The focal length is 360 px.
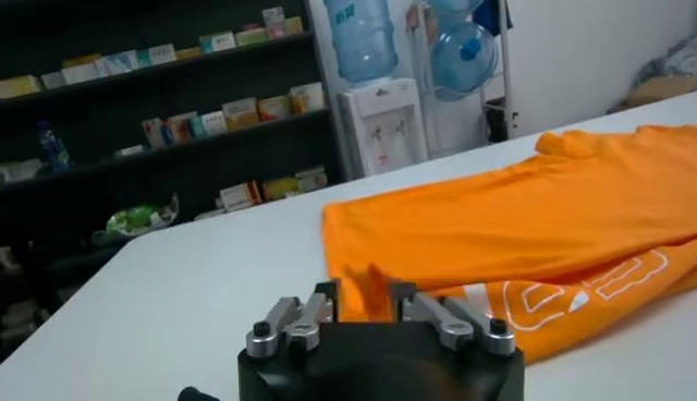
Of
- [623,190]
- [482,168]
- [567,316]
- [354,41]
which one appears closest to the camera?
[567,316]

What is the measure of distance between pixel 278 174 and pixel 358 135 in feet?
1.77

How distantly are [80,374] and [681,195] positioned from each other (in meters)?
0.56

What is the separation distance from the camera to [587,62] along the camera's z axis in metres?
1.96

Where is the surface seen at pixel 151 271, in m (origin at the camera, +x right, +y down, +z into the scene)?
(-0.256, 0.087, 0.455)

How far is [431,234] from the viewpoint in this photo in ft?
1.22

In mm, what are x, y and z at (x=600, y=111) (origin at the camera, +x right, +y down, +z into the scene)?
(1449, -535, 2061)

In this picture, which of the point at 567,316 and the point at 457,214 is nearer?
the point at 567,316

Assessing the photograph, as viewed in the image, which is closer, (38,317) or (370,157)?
(370,157)

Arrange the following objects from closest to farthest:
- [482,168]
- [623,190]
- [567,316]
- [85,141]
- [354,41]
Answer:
1. [567,316]
2. [623,190]
3. [482,168]
4. [354,41]
5. [85,141]

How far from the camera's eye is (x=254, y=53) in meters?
1.63

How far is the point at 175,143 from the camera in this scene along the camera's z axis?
1513mm

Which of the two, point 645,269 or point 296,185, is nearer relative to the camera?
point 645,269

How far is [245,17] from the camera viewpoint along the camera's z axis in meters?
1.58

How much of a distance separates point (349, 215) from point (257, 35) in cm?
132.9

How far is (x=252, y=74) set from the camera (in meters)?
1.66

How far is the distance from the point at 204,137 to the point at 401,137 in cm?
83.8

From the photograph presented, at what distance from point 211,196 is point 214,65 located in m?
0.62

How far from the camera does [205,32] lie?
1.58 m

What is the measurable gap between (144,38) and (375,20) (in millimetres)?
1009

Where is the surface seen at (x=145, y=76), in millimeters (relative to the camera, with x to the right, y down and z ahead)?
(-852, -524, 1465)

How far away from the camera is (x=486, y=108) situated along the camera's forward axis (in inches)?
72.73

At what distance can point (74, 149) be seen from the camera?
64.56 inches
